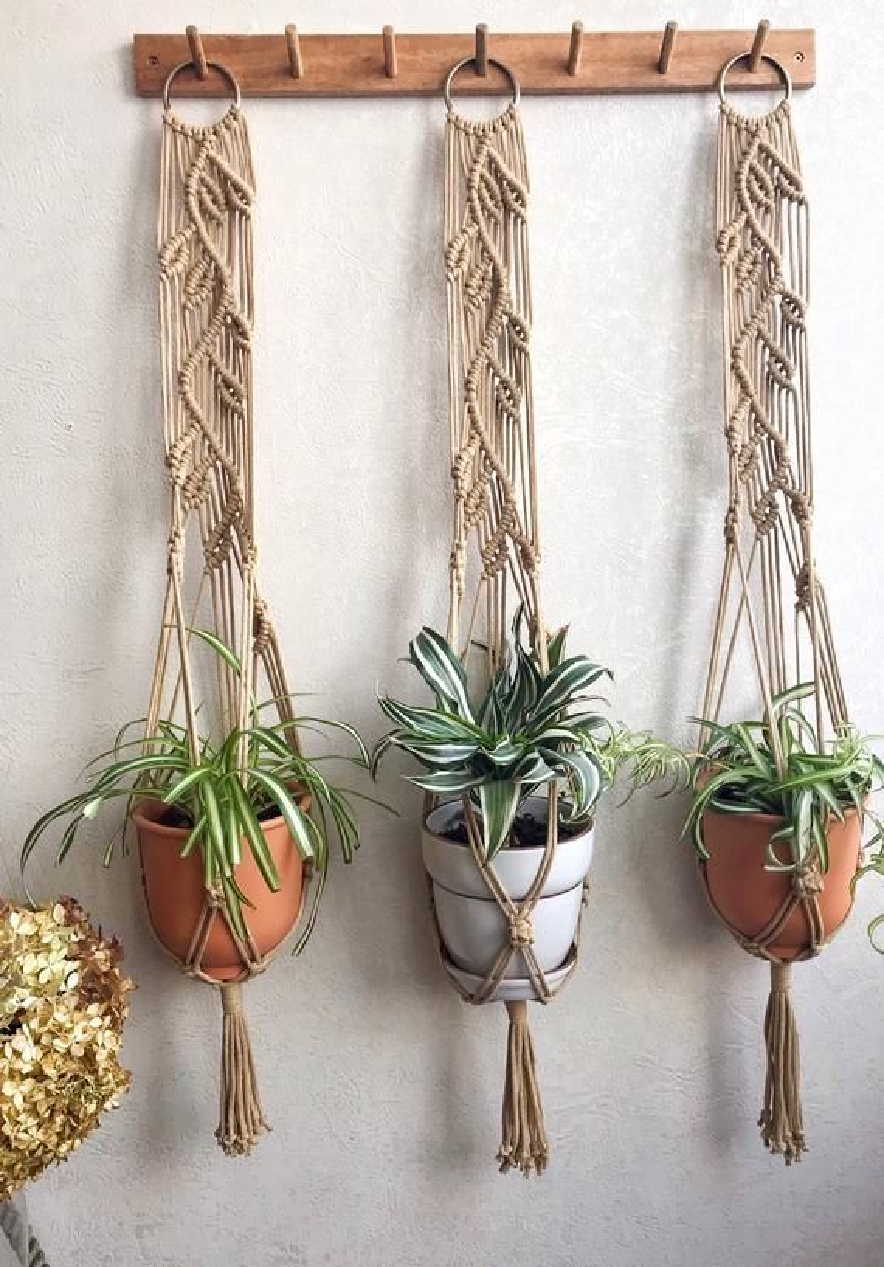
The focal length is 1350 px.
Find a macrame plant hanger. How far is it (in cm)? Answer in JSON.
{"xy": [497, 515], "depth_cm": 111.6}
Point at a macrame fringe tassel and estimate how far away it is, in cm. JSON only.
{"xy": [782, 1072], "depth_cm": 113.6}
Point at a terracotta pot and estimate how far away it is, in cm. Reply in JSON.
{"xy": [189, 892], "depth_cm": 104.0}
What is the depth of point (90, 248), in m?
1.10
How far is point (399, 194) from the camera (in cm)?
111.2
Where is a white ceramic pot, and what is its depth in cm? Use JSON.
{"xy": [517, 876], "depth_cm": 103.4}
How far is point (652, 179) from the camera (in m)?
1.12
